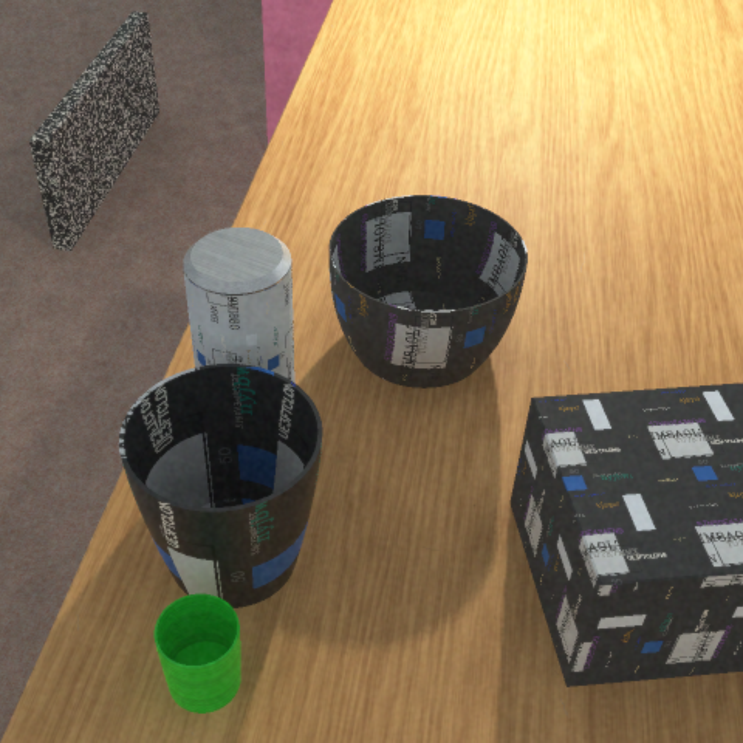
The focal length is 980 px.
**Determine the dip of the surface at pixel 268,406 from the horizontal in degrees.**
84

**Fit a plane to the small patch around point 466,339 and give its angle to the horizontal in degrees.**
84

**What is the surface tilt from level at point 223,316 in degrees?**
90

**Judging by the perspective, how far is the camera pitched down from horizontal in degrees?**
43

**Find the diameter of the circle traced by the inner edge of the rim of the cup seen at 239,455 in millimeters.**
88

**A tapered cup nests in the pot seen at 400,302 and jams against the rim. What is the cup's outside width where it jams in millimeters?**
115

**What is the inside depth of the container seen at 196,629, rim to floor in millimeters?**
36

